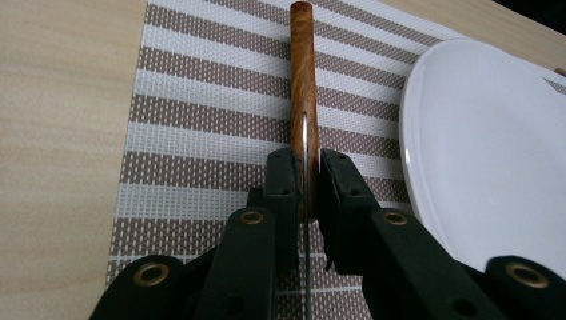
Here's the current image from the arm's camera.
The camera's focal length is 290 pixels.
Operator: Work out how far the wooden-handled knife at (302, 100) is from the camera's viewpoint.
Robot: 100mm
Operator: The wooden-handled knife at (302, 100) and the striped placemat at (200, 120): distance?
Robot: 41mm
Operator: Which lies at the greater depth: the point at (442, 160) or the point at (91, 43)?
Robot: the point at (442, 160)
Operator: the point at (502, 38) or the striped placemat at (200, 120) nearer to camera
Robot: the striped placemat at (200, 120)
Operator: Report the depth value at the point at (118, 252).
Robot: 87mm
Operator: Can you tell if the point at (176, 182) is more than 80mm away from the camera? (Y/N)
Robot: Y
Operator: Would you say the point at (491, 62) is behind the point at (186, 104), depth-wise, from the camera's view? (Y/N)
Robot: Y
